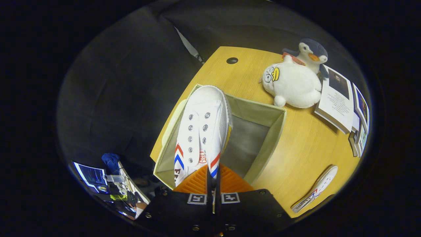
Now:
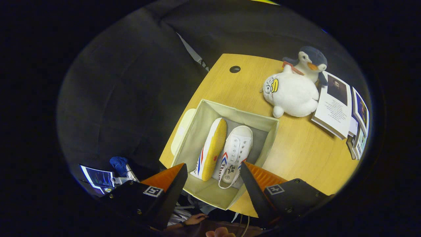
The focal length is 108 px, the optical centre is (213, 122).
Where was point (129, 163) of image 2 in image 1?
[121, 160]
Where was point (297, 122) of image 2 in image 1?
[299, 114]
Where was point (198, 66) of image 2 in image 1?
[194, 60]
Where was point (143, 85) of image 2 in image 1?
[136, 78]
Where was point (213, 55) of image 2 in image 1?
[209, 48]
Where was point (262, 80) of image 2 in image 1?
[261, 71]
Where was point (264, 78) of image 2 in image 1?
[263, 69]
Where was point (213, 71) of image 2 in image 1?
[210, 63]
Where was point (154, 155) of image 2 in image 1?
[145, 152]
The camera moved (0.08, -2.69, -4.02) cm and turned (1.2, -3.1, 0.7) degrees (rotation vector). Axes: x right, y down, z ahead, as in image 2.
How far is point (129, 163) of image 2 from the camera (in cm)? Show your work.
Match in image 1: (121, 160)
Lens distortion: too large to triangulate
Depth by eye ≈ 72.4 cm
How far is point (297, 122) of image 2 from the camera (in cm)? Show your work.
Match in image 1: (299, 114)
Lens distortion: too large to triangulate
Depth by eye ≈ 29.5 cm
